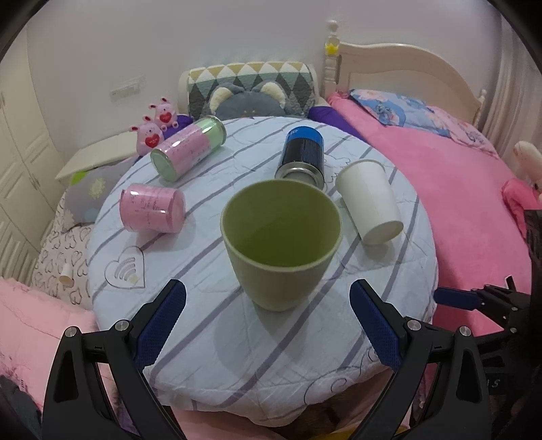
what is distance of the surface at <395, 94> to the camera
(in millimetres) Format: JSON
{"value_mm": 1024}
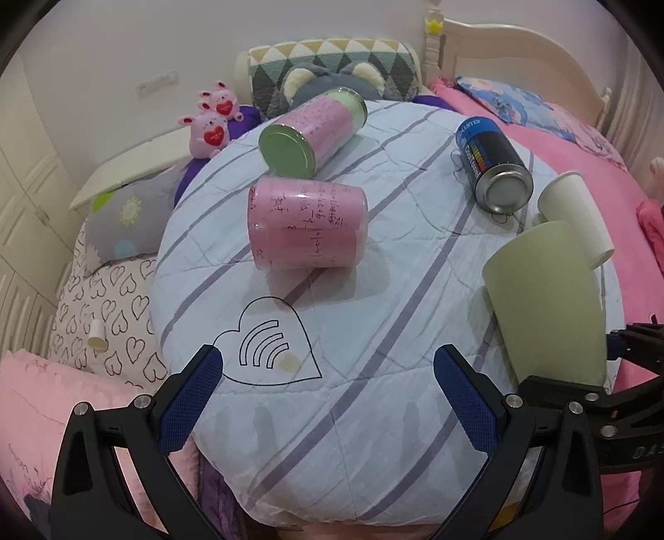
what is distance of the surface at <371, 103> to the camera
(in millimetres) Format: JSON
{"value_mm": 377}
